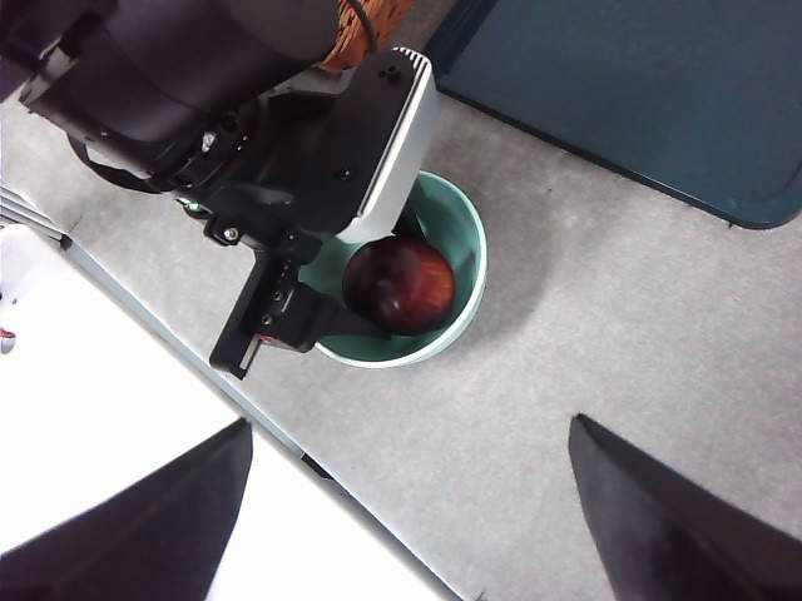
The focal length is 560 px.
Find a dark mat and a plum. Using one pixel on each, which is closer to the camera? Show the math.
Dark mat: pixel (627, 89), depth ≈ 35.7 cm
Plum: pixel (402, 284), depth ≈ 31.1 cm
Compare the depths: 31.1 < 35.7
Closer to the camera: plum
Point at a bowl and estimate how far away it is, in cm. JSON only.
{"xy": [465, 237], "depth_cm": 33.4}
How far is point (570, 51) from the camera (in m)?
0.38
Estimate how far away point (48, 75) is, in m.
0.17
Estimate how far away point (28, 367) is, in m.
0.47
